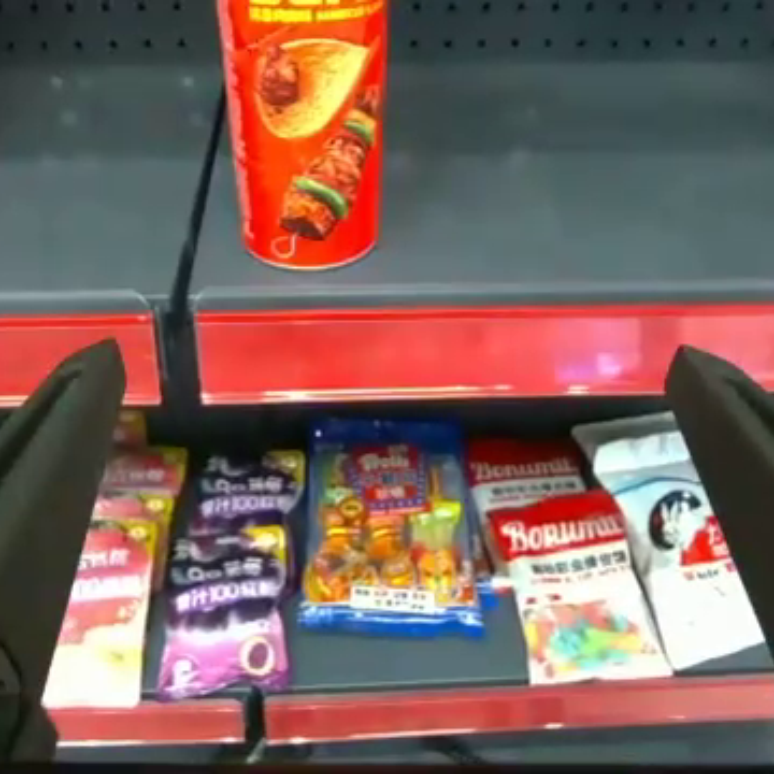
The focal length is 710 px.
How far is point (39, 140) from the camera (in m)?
0.422
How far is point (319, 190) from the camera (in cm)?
29.3
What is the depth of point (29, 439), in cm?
9.9
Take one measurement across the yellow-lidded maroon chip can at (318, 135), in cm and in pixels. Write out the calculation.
Physical span ≈ 6.2 cm
Edge pixels: (231, 135), (381, 135)
Span in the image = 381 - 231 = 150 px
